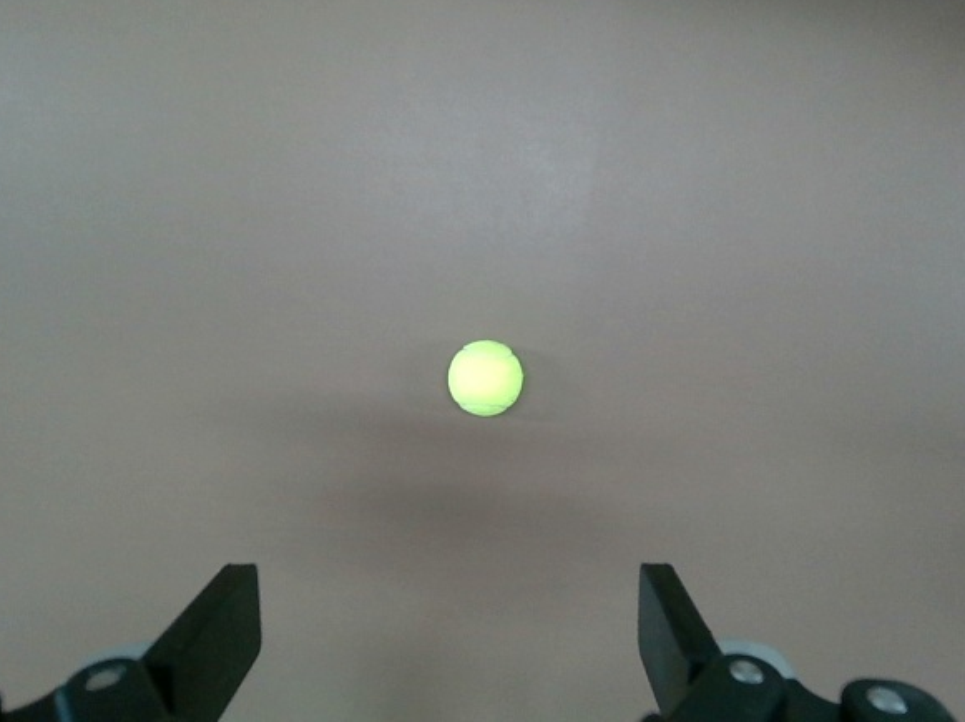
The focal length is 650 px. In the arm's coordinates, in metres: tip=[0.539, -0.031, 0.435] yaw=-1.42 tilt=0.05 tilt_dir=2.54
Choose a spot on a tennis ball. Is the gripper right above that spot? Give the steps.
Tennis ball: pixel (484, 377)
Going straight down, the gripper lands at: (494, 346)
Offset right in the picture ≈ -0.010 m
Offset up in the picture ≈ -0.024 m
Picture right, in the arm's axes = (cos(yaw), sin(yaw)) = (cos(-1.42), sin(-1.42)) = (0.150, -0.989)
Picture up, in the arm's axes = (-sin(yaw), cos(yaw)) = (0.989, 0.150)
Move = offset right × picture right + offset up × picture up = -0.010 × (0.150, -0.989) + (-0.024) × (0.989, 0.150) = (-0.025, 0.006) m
Goal = tip + move = (0.539, -0.031) + (-0.025, 0.006) = (0.514, -0.025) m
Length of the move = √((-0.025)² + 0.006²) = 0.026 m
Lined up (within 0.02 m)? 0.026 ≥ 0.02, so no
